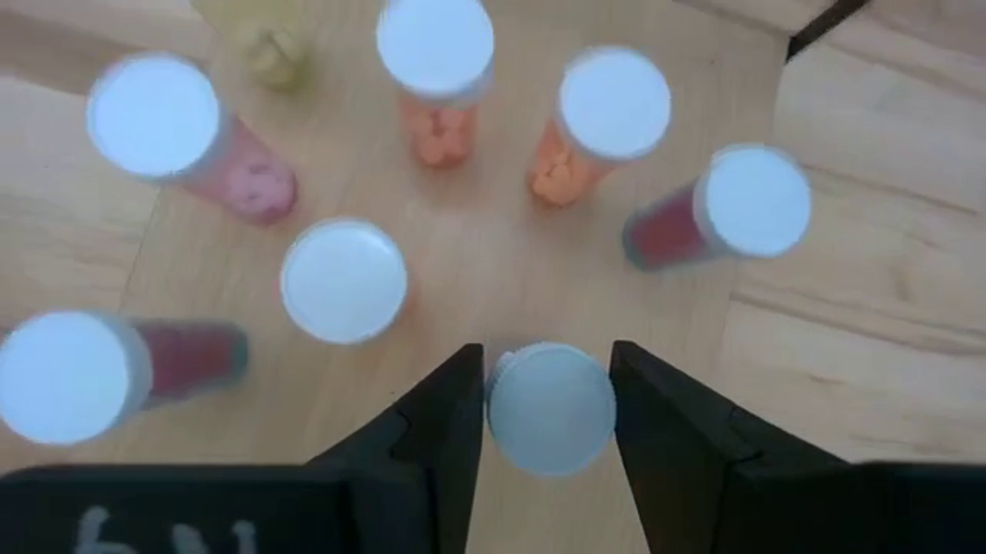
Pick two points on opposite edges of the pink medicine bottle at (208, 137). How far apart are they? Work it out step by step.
Actual size ≈ 6.1 cm
Edge pixels: (91, 90), (291, 170)
Apparent size = sqrt((291 - 91)^2 + (170 - 90)^2) = 215 px
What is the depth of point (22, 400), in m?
0.104
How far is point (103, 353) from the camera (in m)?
0.106
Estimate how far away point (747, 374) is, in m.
0.225
